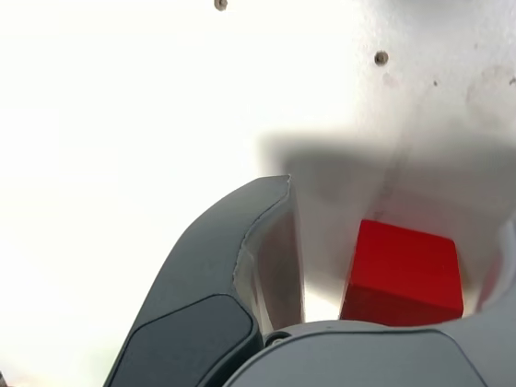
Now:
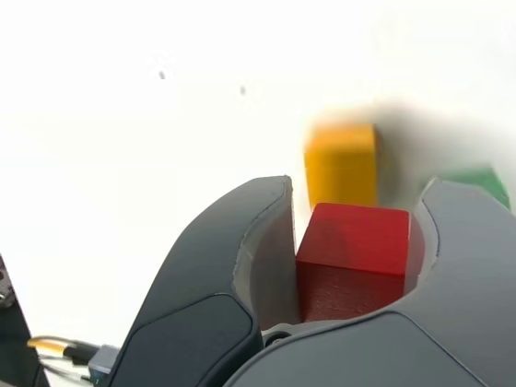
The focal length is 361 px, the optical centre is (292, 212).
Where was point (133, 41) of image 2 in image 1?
[162, 187]
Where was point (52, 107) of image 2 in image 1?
[49, 219]
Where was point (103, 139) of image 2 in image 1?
[110, 263]
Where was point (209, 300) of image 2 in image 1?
on the gripper
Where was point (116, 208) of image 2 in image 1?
[118, 321]
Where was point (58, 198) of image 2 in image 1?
[48, 295]
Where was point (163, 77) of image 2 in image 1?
hidden
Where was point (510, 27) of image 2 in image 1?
out of view
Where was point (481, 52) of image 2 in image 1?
out of view
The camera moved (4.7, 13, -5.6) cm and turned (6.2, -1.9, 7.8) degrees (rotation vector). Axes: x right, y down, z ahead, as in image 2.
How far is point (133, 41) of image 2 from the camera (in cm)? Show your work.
In image 1: (162, 187)
Lens distortion: small
Corrected for the turn = (162, 187) rotated by (-6.2, 1.9, -7.8) degrees = (176, 243)
Parallax in y = 243 - 41 = 202 px
Pixels from centre = 243 - 212 = 31 px
Depth = (focal length * move down - pixels from centre * move ahead) / parallax = (361 * 13 - 31 * (-5.6)) / 202 = (4693 - (-173.6)) / 202 = 4866.6 / 202 = 24.1 cm
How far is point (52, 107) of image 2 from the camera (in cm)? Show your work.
In image 1: (49, 219)
Lens distortion: small
Corrected for the turn = (49, 219) rotated by (-6.2, 1.9, -7.8) degrees = (69, 290)
Parallax in y = 290 - 107 = 183 px
Pixels from centre = 290 - 212 = 78 px
Depth = (focal length * move down - pixels from centre * move ahead) / parallax = (361 * 13 - 78 * (-5.6)) / 183 = (4693 - (-436.8)) / 183 = 5129.8 / 183 = 28.0 cm
